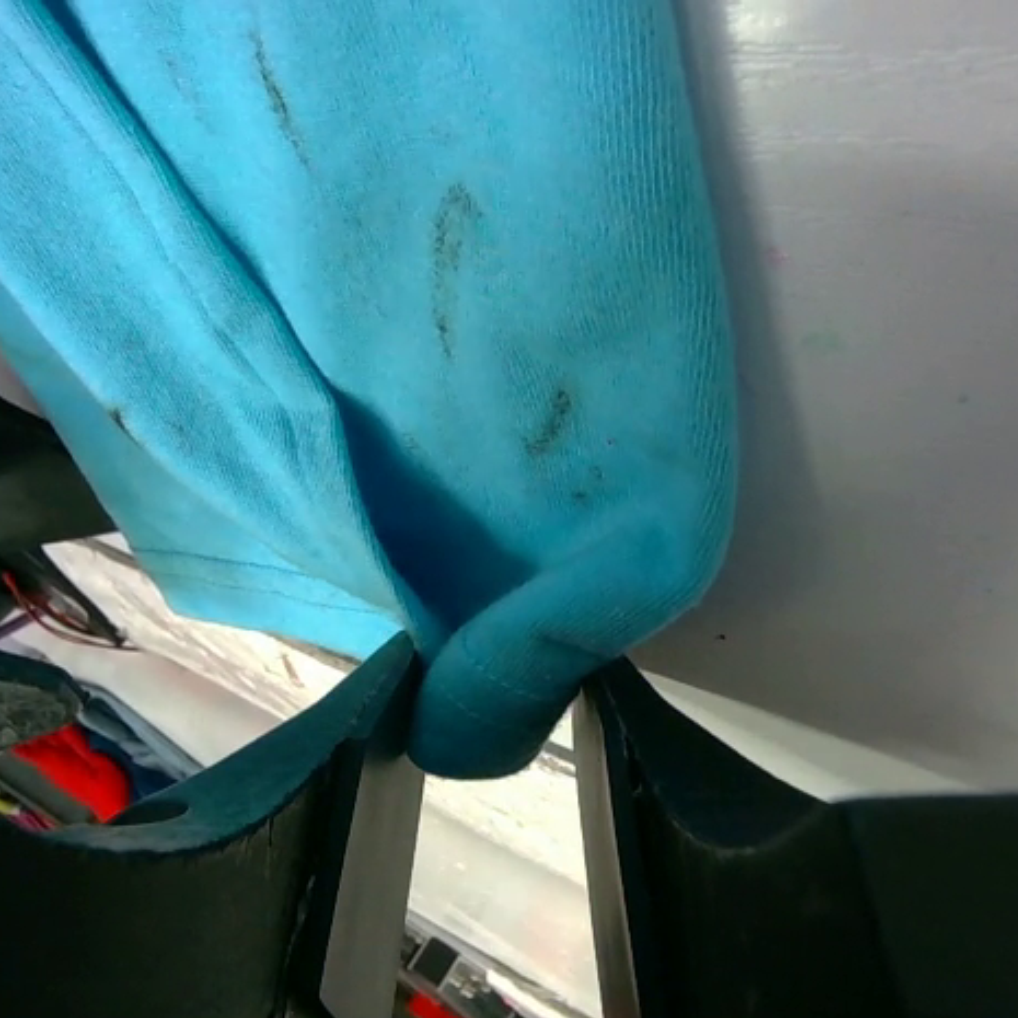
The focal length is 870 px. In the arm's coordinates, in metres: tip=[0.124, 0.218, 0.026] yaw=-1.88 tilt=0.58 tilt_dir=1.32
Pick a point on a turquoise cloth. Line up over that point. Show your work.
Turquoise cloth: pixel (509, 657)
Where the gripper would land: (538, 594)
Gap right in the image ≈ 0.010 m (as if seen from straight overhead; perspective puts the point's pixel left of the landing spot)
Gap up in the image ≈ 0.021 m (as if seen from straight overhead; perspective puts the point's pixel below the landing spot)
Image right, in the arm's axes = (cos(yaw), sin(yaw)) = (cos(-1.88), sin(-1.88)) = (-0.304, -0.953)
Image up, in the arm's axes = (-sin(yaw), cos(yaw)) = (0.953, -0.304)
Move = gap right · image right + gap up · image up = 0.010 · (-0.304, -0.953) + 0.021 · (0.953, -0.304) = (0.017, -0.016) m
New position = tip + move = (0.124, 0.218) + (0.017, -0.016) = (0.141, 0.202) m
Distance to move = √(0.017² + (-0.016)²) = 0.023 m
Already lined up (within 0.02 m)? 0.023 ≥ 0.02, so no
